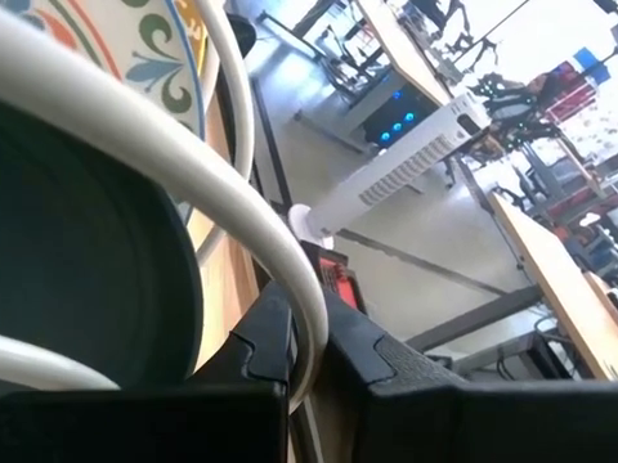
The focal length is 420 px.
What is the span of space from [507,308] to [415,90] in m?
1.698

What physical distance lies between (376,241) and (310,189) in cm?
52.9

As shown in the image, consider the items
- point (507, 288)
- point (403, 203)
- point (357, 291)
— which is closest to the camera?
point (357, 291)

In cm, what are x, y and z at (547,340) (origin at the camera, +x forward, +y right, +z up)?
(183.3, 98.3, -45.1)

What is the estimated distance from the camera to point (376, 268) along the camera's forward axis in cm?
235.2

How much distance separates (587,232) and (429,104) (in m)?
2.271

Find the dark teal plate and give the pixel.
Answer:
(10, 257)

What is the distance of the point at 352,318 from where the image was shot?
0.083 metres

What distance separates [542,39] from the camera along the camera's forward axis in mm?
3638

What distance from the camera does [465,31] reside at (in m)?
3.563

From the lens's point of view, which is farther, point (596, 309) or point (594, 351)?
point (596, 309)

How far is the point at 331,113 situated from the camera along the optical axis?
315.0 cm

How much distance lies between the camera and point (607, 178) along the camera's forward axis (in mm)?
4154

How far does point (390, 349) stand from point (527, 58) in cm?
432.9

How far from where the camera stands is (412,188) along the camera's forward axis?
3.547 meters

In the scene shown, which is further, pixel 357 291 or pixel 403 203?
pixel 403 203

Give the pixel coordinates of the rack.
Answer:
(305, 337)

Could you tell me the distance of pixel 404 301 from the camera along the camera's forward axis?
92.97 inches

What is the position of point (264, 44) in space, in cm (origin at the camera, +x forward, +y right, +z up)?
(307.8, -33.4, 139.0)
